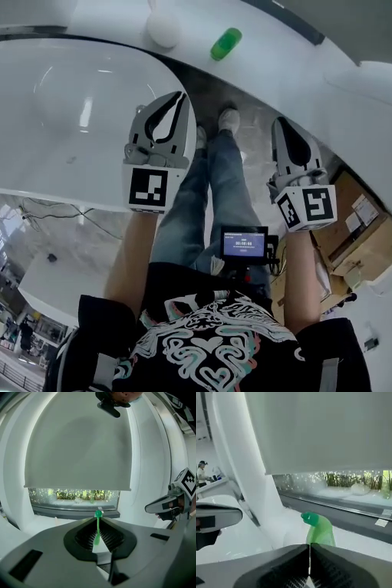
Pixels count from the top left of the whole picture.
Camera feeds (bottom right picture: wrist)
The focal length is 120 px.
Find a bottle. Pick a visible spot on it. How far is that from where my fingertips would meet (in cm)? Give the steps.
Where the fingertips would meet: at (301, 540), depth ≈ 10.7 cm
Bottle: at (320, 528), depth ≈ 29.3 cm
Forward = object depth - fingertip depth = 29.3 - 10.7 = 18.6 cm
Right of the fingertips ≈ 3.6 cm
Down from the fingertips ≈ 6.1 cm
Distance = √(forward² + right² + down²) = √(18.6² + 3.6² + 6.1²) = 19.9 cm
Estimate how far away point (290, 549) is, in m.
0.09
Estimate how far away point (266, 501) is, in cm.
82.8
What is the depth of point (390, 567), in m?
0.06
